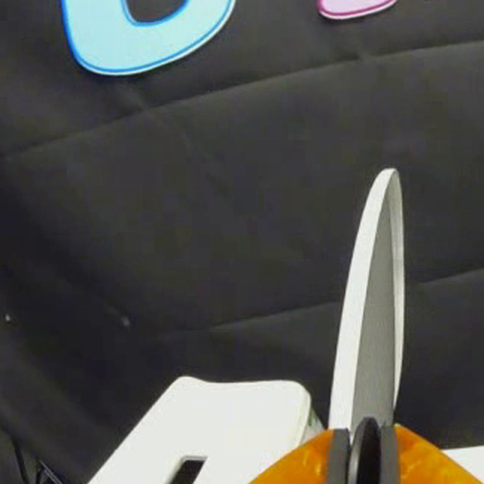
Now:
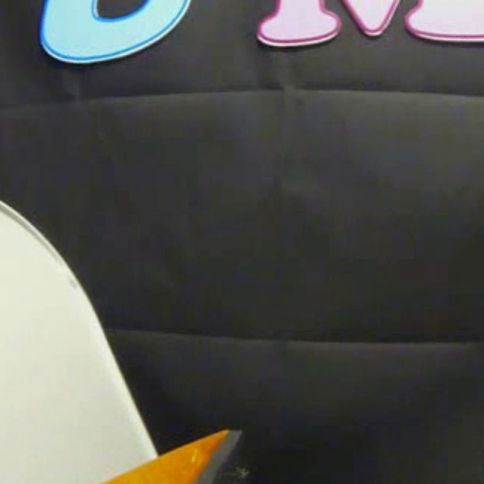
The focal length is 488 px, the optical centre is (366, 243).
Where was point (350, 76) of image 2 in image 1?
[418, 36]
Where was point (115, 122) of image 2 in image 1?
[197, 120]
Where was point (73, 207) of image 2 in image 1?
[179, 211]
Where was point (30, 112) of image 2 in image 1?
[93, 130]
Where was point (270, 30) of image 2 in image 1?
[331, 4]
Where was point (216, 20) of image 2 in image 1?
[267, 4]
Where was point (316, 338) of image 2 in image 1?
[452, 273]
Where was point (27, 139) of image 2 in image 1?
[100, 158]
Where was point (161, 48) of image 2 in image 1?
[220, 40]
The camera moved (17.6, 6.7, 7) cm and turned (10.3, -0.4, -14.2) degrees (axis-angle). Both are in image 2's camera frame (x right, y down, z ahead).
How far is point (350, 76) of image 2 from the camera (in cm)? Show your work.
Match in image 1: (418, 36)
Lens distortion: too large to triangulate
Depth ≈ 64.7 cm
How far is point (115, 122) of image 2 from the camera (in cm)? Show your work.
Match in image 1: (197, 120)
Lens distortion: too large to triangulate
Depth ≈ 65.7 cm
